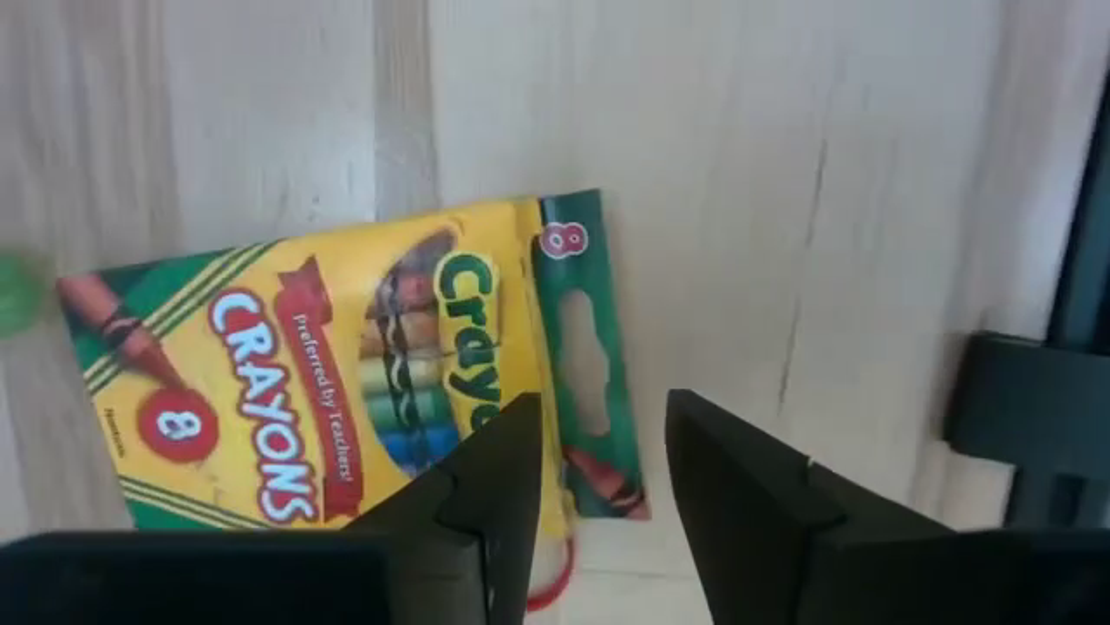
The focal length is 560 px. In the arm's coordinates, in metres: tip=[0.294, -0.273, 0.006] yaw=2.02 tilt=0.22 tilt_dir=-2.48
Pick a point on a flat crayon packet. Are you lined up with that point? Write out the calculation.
Flat crayon packet: at (349, 391)
Going straight down, the gripper lands at: (607, 396)
Gap right in the image ~ -0.051 m
Gap up in the image ~ 0.004 m
Image right, in the arm's axes = (cos(yaw), sin(yaw)) = (cos(2.02), sin(2.02)) = (-0.434, 0.901)
Image up, in the arm's axes = (-sin(yaw), cos(yaw)) = (-0.901, -0.434)
Move = gap right * image right + gap up * image up = -0.051 * (-0.434, 0.901) + 0.004 * (-0.901, -0.434) = (0.019, -0.048) m
Target = tip + move = (0.294, -0.273) + (0.019, -0.048) = (0.313, -0.321) m
Distance to move = sqrt(0.019**2 + (-0.048)**2) = 0.052 m
Lined up (within 0.02 m)? 0.052 >= 0.02, so no
